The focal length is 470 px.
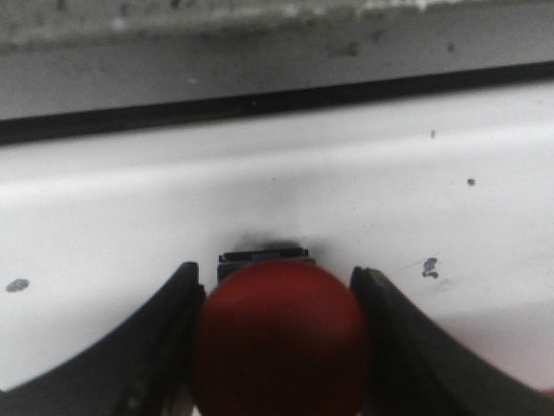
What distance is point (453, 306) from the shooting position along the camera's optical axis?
0.172 metres

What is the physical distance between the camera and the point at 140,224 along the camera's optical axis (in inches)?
6.79

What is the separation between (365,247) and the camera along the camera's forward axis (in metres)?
0.174

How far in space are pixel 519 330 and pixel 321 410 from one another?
0.110 m

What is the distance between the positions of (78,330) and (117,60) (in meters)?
0.113

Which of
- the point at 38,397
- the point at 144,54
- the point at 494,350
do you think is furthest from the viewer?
the point at 494,350

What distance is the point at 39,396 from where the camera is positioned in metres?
0.067

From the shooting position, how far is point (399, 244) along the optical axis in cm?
17.4

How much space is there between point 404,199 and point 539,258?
0.177ft

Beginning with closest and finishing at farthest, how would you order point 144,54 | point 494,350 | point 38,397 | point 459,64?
point 38,397 < point 144,54 < point 459,64 < point 494,350

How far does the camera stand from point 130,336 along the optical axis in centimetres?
8.5

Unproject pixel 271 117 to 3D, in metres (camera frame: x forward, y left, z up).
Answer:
(0.177, 0.002, 0.034)

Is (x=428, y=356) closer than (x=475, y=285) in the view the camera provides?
Yes

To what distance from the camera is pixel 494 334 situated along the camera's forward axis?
170mm

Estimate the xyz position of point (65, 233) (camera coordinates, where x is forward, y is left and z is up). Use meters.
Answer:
(0.171, 0.076, -0.009)

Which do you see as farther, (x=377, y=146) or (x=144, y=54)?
(x=377, y=146)

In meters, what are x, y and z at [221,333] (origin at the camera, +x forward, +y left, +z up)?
(0.096, 0.011, -0.025)

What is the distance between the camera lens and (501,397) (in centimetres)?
6.9

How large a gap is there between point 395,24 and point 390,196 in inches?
3.80

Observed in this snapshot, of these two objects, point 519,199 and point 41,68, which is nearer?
point 41,68

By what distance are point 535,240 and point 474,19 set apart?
4.54 inches

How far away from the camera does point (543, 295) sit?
0.172 metres

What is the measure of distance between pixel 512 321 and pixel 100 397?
5.99 inches
